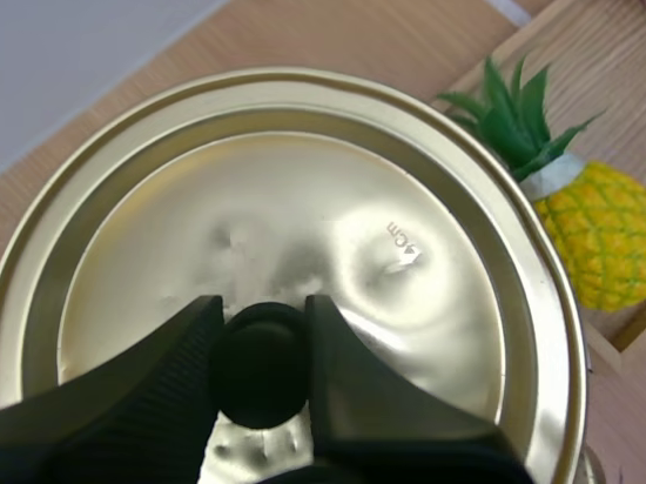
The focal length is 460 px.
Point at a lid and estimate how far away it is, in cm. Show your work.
Location: (283, 185)
Edges: (21, 225), (571, 294)
Size in the image = √((571 − 21)² + (294 − 225)²) = 554 px
Physical size ≈ 16.7 cm
Distance from the camera = focal length × physical size / size in the image = 460 × 16.7 / 554 = 13.9 cm
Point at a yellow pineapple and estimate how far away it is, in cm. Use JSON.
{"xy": [614, 234], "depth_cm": 18.8}
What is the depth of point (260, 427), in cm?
10.9
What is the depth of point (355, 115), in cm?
13.9
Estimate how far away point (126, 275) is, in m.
0.15
